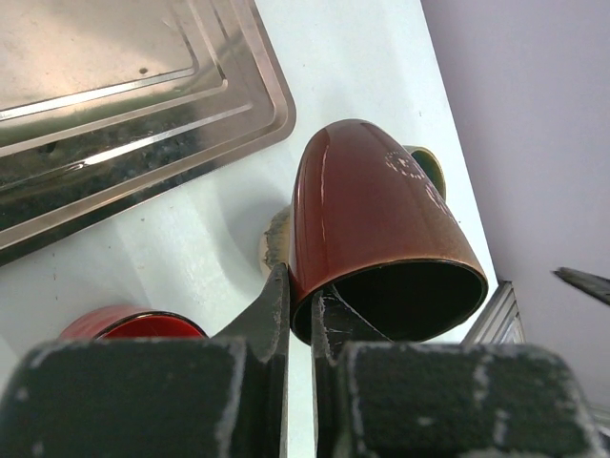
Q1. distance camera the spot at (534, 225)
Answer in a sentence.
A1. From the lens, the spot at (534, 225) is about 70.2 centimeters away.

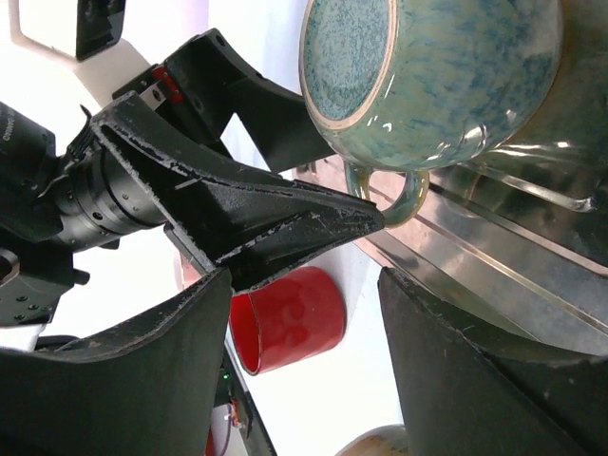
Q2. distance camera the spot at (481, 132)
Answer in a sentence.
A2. From the lens, the spot at (481, 132) is about 14.9 centimeters away.

